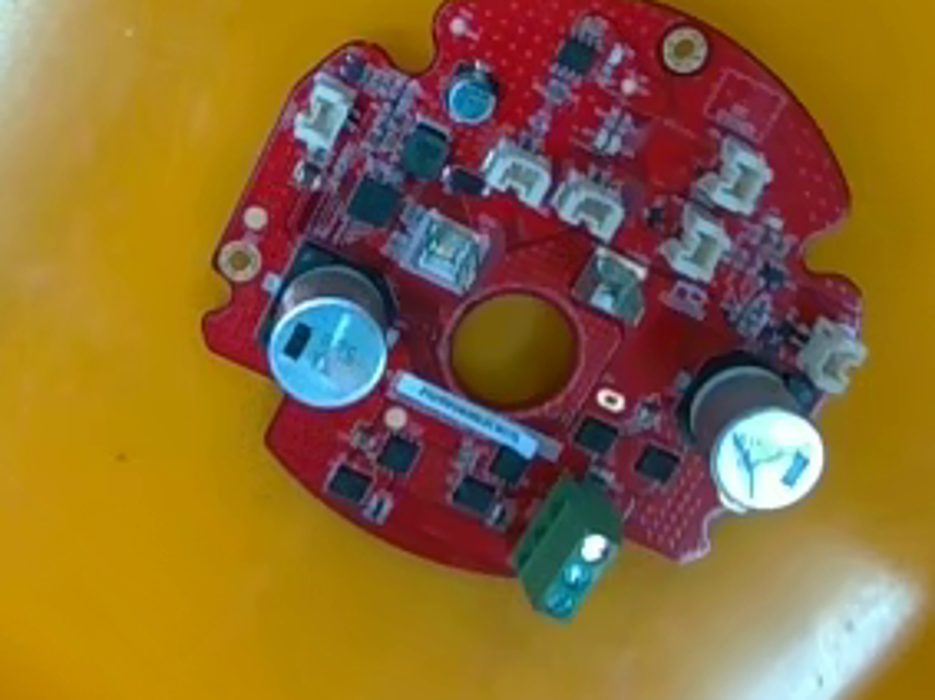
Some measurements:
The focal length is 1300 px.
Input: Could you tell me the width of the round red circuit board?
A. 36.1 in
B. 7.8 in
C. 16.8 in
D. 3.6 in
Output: D
